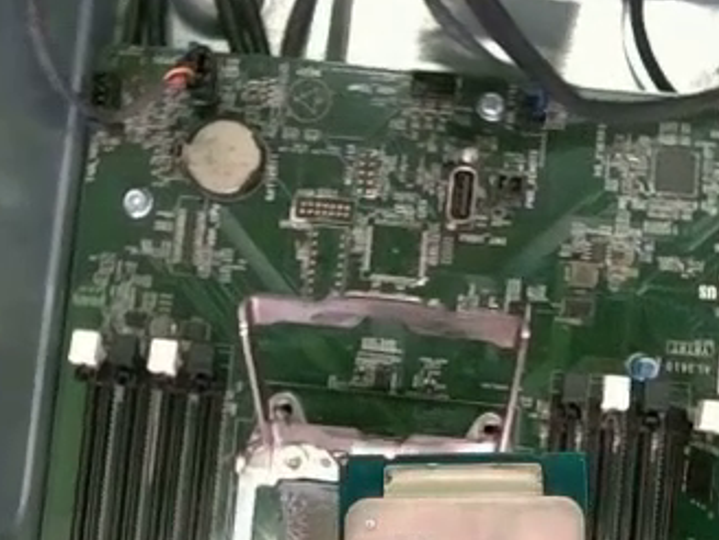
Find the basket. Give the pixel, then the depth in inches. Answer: I don't see the basket anywhere in the frame.
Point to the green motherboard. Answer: (378, 163)
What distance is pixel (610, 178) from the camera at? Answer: 9.2 in
